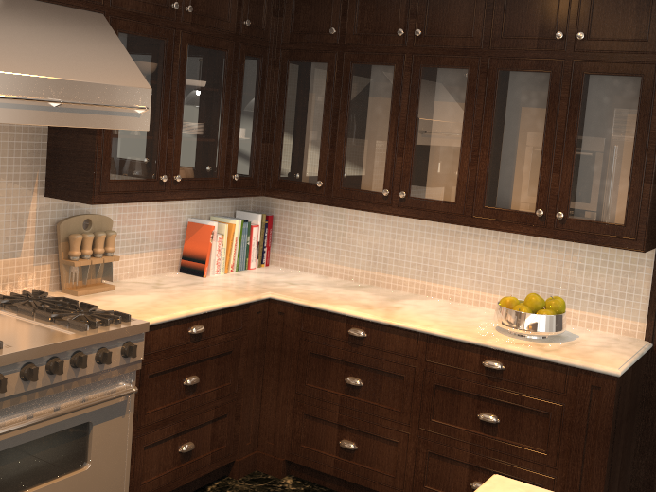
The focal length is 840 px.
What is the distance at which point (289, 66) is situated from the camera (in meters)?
4.36

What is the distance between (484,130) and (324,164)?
34.8 inches

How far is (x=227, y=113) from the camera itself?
4.14m

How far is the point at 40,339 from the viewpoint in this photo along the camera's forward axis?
3013 millimetres

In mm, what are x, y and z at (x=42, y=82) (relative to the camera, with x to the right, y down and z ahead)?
(-973, -556, 2825)

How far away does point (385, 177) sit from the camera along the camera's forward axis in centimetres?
411

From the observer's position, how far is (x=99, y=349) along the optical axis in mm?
3167

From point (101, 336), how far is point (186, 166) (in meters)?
1.10

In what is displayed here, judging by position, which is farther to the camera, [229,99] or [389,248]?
[389,248]

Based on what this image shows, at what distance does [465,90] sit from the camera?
12.6 feet

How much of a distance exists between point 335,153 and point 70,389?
180 cm

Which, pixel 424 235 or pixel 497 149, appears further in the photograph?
pixel 424 235

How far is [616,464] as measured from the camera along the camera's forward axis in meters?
3.55

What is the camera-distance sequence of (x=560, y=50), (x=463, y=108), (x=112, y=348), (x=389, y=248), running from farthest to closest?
(x=389, y=248), (x=463, y=108), (x=560, y=50), (x=112, y=348)

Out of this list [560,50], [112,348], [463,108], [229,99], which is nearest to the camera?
[112,348]

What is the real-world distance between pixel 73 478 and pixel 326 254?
6.36ft

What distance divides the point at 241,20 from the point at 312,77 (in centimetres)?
46

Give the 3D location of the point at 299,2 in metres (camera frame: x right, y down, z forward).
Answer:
(-0.15, -1.27, 4.30)

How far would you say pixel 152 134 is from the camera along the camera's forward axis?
3.74 m

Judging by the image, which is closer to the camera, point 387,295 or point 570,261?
point 570,261

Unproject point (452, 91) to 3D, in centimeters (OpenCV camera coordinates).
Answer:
(58, -73, 389)

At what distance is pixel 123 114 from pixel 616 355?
222 centimetres

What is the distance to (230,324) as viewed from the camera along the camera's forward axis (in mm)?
3930
